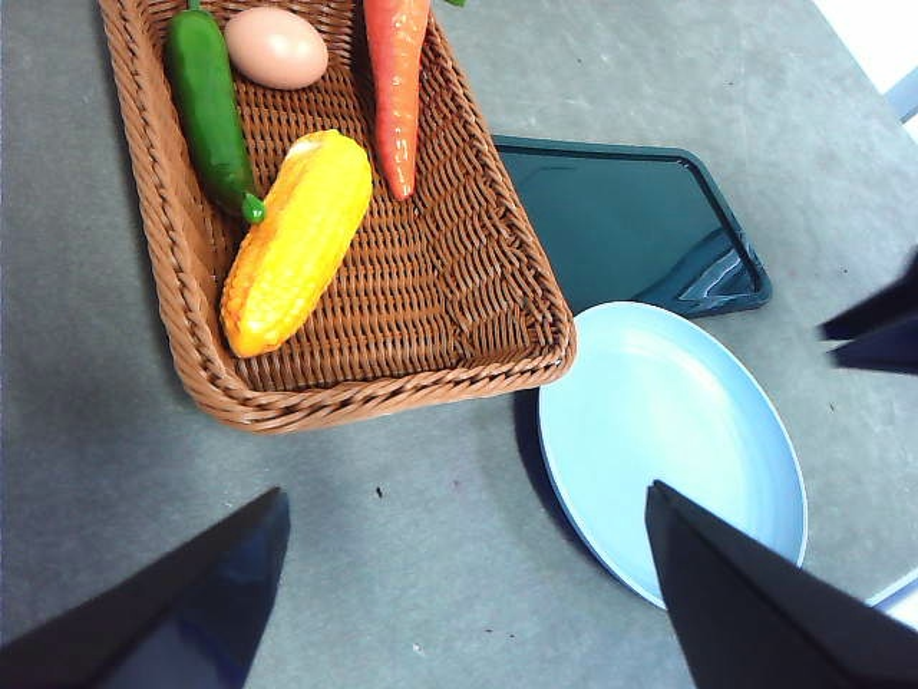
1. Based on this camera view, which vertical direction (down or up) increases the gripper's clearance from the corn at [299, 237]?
Down.
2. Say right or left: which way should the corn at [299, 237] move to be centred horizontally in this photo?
Right.
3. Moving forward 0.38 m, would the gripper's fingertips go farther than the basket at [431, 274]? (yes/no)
Yes.
